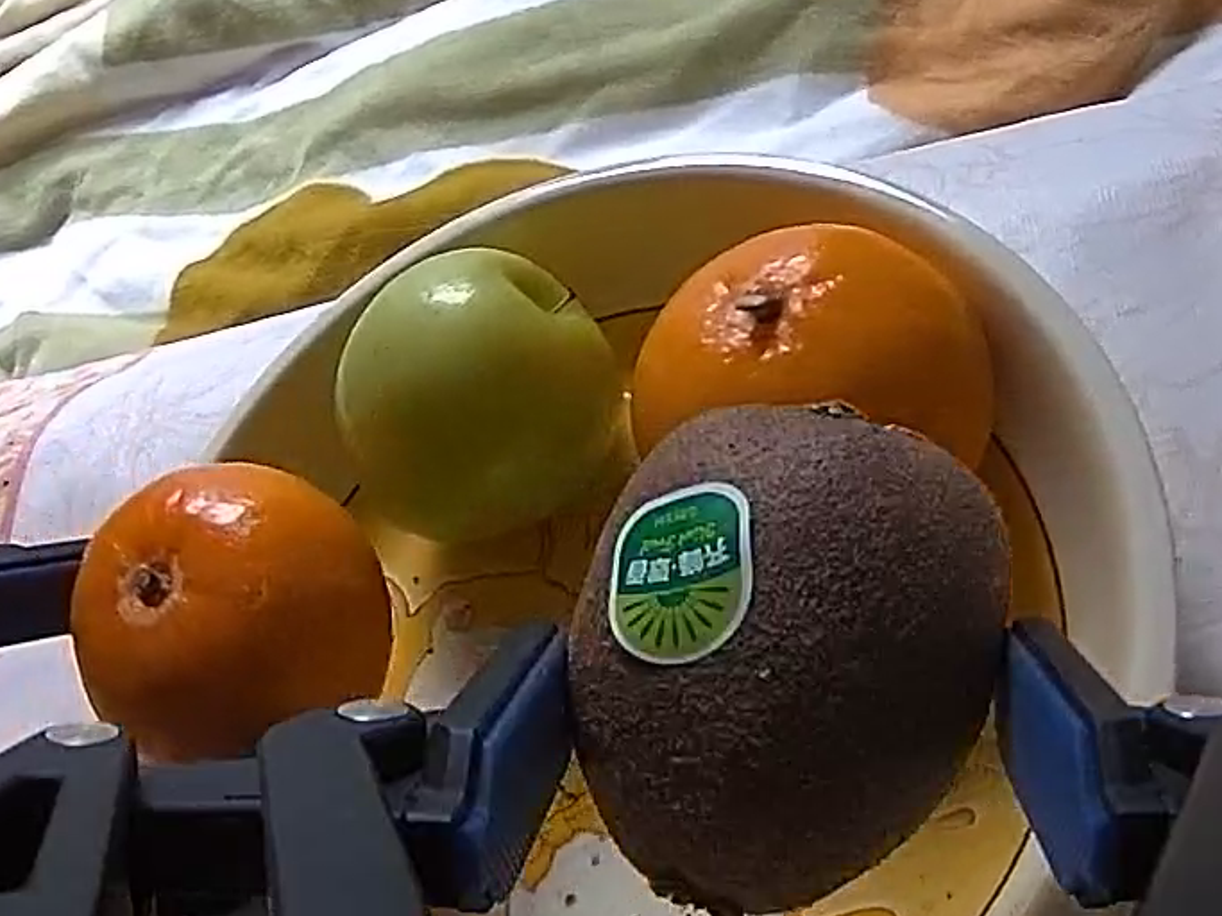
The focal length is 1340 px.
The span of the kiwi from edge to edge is four centimetres.
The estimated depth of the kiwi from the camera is twelve centimetres.
